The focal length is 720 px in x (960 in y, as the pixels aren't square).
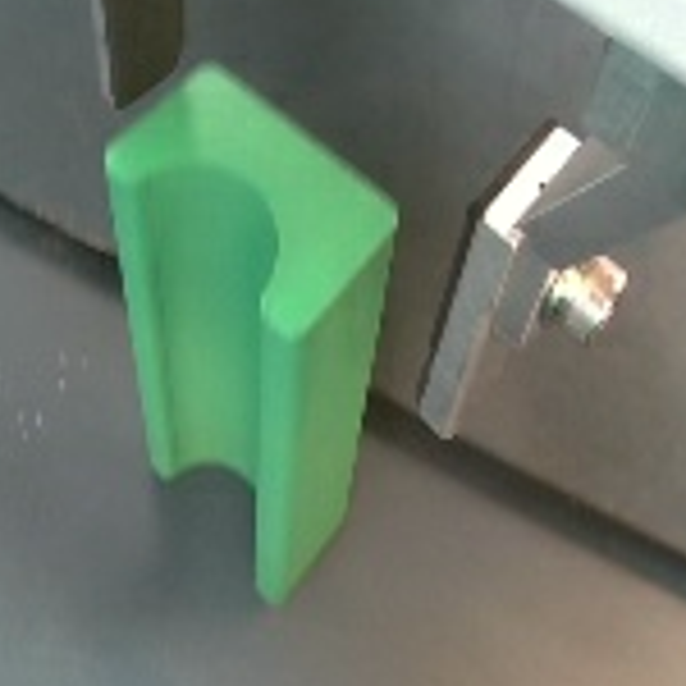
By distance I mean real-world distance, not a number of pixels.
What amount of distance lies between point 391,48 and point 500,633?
14.1 cm

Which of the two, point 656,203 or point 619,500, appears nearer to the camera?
point 656,203

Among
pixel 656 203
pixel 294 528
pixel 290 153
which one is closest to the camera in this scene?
pixel 656 203

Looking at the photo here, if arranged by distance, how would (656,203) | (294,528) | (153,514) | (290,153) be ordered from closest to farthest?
(656,203) → (290,153) → (294,528) → (153,514)

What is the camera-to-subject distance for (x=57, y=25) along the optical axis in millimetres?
261

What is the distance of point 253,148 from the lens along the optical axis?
6.31 inches

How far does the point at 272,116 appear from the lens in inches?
6.54

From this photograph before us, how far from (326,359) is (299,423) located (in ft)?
0.042

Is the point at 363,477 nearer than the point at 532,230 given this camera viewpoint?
No

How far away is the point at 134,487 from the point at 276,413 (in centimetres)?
9.5

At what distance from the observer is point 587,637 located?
22.4 centimetres

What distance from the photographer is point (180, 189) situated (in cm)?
16.2

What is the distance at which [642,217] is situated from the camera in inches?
4.09

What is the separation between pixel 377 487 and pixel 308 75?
0.106 metres

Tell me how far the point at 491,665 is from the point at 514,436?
2.10 inches

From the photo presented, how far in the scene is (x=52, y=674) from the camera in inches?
7.80

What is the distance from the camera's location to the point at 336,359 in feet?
0.520

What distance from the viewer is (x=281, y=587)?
0.211 m

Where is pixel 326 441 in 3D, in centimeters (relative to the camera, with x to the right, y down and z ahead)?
(-0.4, 1.8, 17.9)

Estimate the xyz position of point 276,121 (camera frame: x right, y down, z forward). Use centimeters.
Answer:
(-1.5, -3.8, 16.5)

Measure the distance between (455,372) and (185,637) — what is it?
0.118m

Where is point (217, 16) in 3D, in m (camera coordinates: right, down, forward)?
(-0.044, -0.086, 0.248)

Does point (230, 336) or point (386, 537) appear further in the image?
point (386, 537)
